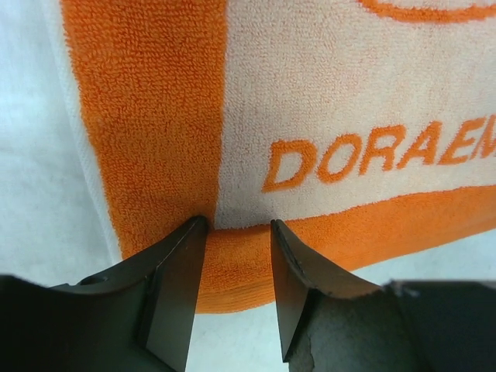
How far is it, along the gripper's heading, from the fingertips to the towel seen at column 336, row 118 (cm)? Roughly is fine.
=> 3 cm
how far sideways is the towel seen at column 336, row 118 from the tool tip
[cm] Roughly is fine.
=> 5 cm to the right
